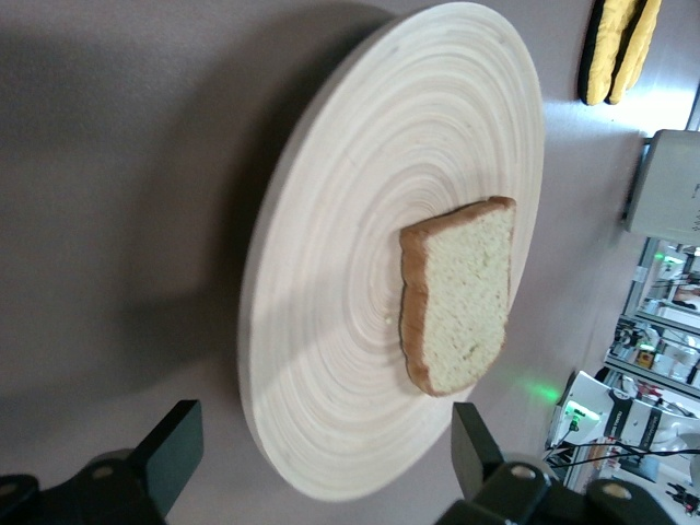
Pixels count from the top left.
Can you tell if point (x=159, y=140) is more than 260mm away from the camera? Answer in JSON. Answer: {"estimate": false}
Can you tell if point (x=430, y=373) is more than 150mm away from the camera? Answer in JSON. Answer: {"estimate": true}
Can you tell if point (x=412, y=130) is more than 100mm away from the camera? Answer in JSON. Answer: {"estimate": true}
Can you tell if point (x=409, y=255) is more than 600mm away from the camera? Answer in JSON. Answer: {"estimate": false}
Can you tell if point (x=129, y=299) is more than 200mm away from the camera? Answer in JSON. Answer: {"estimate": false}
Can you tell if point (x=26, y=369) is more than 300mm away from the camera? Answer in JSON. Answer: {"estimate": false}
